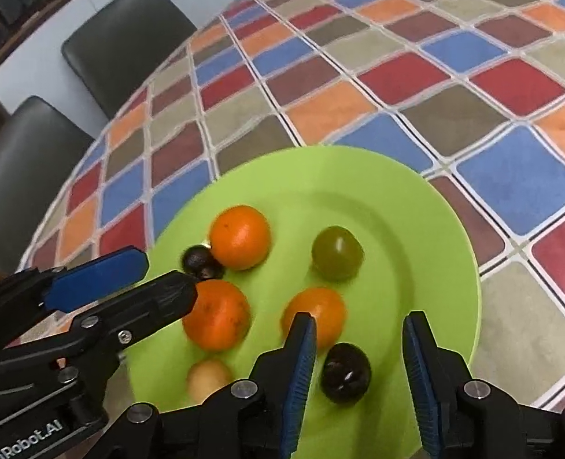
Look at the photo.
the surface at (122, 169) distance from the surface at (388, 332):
14 inches
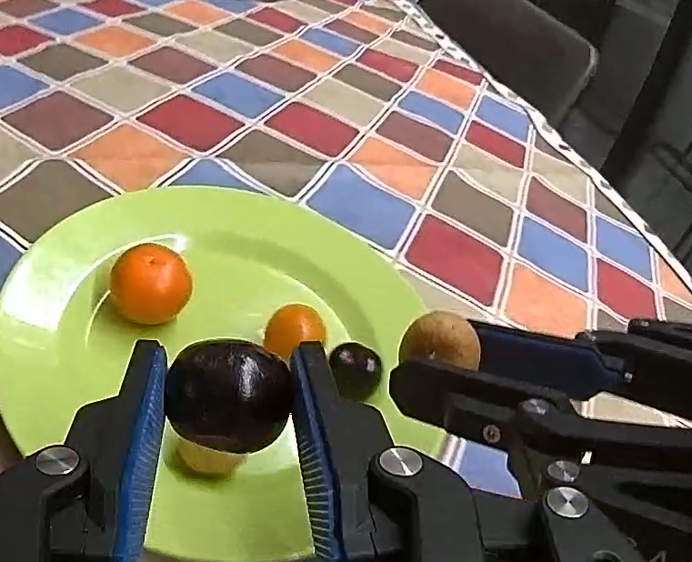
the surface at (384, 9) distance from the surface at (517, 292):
25 inches
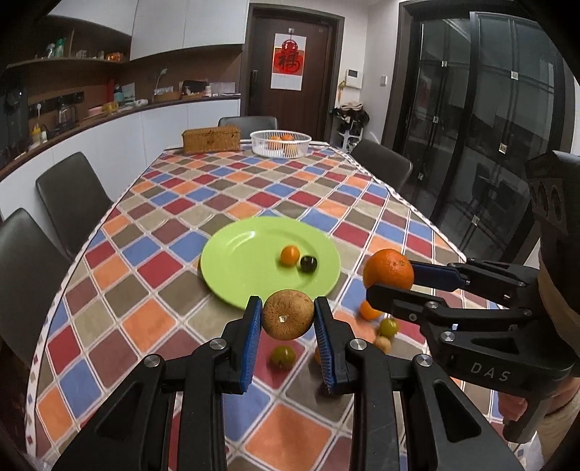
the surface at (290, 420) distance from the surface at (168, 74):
95 inches
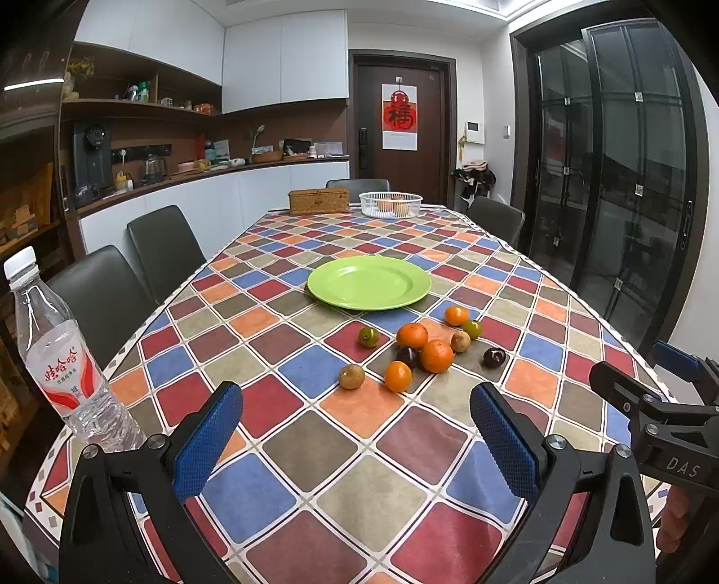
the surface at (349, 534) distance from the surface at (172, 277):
45 inches
